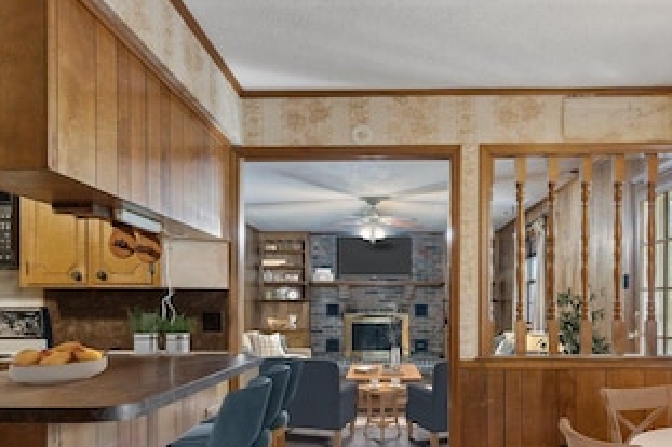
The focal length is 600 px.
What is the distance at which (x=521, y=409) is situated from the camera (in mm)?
3526

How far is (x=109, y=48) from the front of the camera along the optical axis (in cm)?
247

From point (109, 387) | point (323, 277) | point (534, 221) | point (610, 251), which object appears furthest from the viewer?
point (323, 277)

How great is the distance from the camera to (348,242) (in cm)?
964

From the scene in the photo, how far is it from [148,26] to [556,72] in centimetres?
225

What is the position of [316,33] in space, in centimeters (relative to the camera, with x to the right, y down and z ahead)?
(-8, -93, 323)

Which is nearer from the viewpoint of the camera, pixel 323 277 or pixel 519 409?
pixel 519 409

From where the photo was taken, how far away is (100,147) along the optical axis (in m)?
2.37

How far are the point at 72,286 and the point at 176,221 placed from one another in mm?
1272

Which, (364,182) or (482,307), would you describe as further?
(364,182)

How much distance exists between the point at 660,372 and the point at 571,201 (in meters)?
2.88

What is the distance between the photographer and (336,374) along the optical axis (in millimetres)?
5214

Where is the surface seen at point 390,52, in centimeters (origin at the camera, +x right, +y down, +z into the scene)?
(31, -89, 340)

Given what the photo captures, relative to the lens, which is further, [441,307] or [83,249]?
[441,307]

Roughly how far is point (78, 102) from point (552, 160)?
2.75 m

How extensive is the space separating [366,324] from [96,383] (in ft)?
23.9

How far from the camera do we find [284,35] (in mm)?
3275

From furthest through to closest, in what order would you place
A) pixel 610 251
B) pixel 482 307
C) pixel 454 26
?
pixel 610 251 > pixel 482 307 > pixel 454 26

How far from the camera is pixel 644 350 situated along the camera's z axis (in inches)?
145

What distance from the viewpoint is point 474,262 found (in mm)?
3697

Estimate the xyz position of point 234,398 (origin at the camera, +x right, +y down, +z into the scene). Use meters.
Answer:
(-0.33, 0.59, 1.95)

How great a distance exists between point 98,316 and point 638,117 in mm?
3750

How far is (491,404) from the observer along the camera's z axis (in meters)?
3.55
